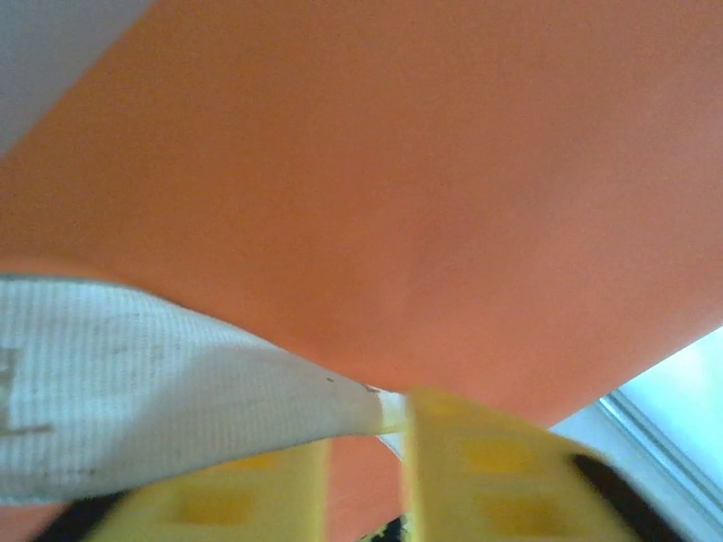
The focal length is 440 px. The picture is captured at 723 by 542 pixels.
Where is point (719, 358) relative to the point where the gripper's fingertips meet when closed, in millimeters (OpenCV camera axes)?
(400, 70, 393)

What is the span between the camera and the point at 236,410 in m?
0.068

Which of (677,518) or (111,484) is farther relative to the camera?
(677,518)

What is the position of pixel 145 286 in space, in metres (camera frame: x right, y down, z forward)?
(-0.033, 0.003, 0.068)

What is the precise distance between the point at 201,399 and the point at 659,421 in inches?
30.19

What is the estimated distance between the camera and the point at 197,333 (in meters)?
0.069

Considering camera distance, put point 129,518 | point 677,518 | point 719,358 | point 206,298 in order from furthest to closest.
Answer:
1. point 677,518
2. point 719,358
3. point 206,298
4. point 129,518

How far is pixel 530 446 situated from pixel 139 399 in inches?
2.34

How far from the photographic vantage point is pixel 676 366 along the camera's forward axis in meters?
0.553

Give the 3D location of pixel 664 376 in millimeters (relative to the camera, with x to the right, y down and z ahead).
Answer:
(405, 143, 582)

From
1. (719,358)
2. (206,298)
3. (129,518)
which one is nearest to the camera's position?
(129,518)

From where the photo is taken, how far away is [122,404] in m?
0.061

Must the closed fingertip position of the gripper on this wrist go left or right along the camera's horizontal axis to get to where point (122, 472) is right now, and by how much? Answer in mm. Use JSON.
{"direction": "left", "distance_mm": 33}

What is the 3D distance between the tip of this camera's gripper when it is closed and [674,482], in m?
0.758

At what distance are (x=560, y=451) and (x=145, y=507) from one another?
0.191 ft

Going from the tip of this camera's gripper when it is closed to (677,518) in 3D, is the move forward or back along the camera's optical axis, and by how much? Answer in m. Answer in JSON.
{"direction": "forward", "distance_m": 0.525}

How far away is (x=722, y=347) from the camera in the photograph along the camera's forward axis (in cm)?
47.7

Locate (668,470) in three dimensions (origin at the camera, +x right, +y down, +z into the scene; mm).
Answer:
(449, 293, 637)

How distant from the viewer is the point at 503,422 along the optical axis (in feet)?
0.241

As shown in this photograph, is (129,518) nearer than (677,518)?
Yes

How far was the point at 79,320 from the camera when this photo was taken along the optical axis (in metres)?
0.062

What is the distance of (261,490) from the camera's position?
2.31 inches

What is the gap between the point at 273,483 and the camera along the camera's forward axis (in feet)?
0.202

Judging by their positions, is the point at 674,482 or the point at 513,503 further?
the point at 674,482

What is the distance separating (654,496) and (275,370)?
0.781 meters

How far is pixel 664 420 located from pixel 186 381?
0.761 metres

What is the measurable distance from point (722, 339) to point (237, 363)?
577mm
